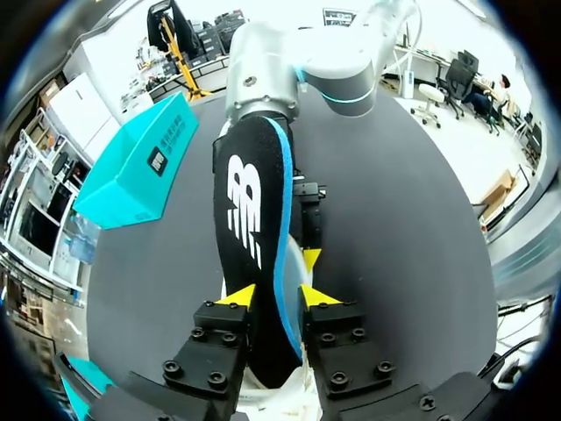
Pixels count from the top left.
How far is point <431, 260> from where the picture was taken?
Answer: 8.2 in
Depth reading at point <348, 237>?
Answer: 10.1 in
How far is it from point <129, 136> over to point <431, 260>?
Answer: 36.5 in
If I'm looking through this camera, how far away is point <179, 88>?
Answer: 85.9 in
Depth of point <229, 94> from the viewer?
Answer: 7.4 in
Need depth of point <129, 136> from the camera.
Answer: 19.1 in
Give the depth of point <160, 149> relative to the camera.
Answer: 13.6 in
